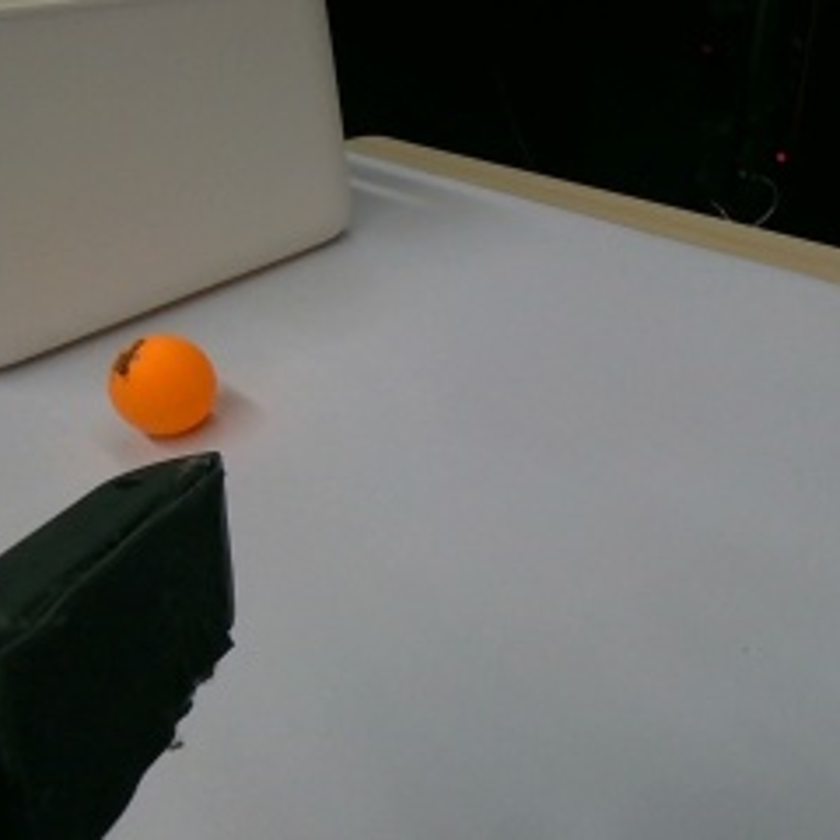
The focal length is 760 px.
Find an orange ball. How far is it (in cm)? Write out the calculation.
Pixel: (162, 376)
Opposite edges: (162, 337), (162, 435)
Span in the image = 435 - 337 = 98 px
True span: about 3.9 cm
Depth = focal length * true span / span in the image = 760 * 3.9 / 98 = 30.2 cm
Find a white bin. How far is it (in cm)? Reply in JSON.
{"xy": [64, 159], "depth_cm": 33.8}
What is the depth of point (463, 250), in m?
0.454
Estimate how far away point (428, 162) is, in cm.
59.6
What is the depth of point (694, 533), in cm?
25.3
